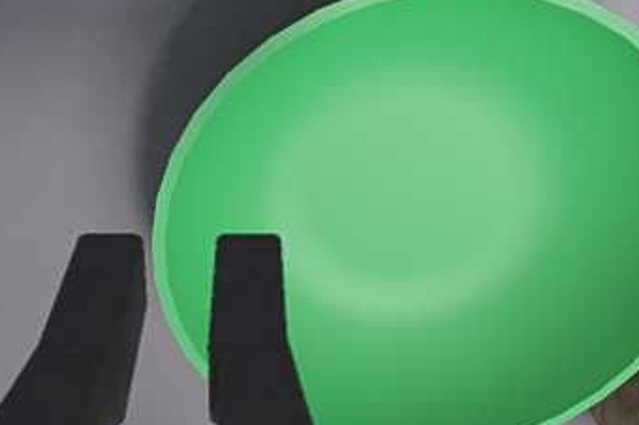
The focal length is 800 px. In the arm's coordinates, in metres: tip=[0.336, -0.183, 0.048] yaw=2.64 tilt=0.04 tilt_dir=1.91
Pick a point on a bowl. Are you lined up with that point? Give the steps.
Bowl: at (451, 209)
Where the gripper would land: (195, 116)
Offset right in the image ≈ 0.071 m
Offset up in the image ≈ -0.046 m
Image right, in the arm's axes = (cos(yaw), sin(yaw)) = (cos(2.64), sin(2.64)) = (-0.877, 0.481)
Image up, in the arm's axes = (-sin(yaw), cos(yaw)) = (-0.481, -0.877)
Move = offset right * image right + offset up * image up = 0.071 * (-0.877, 0.481) + (-0.046) * (-0.481, -0.877) = (-0.040, 0.074) m
New position = tip + move = (0.336, -0.183) + (-0.040, 0.074) = (0.296, -0.109) m
Distance to move = sqrt((-0.040)^2 + 0.074^2) = 0.084 m
Lined up (within 0.02 m)? 0.084 >= 0.02, so no
